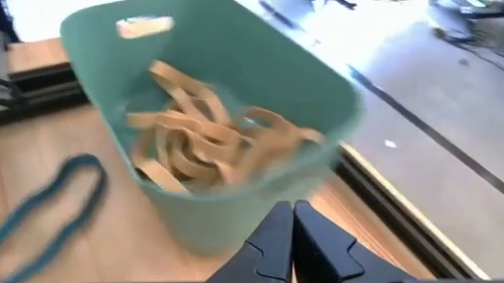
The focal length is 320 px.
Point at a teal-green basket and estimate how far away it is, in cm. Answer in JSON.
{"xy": [222, 46], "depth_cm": 39.2}
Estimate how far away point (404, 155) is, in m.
1.640
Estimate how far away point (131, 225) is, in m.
0.296
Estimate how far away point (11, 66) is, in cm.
43.1
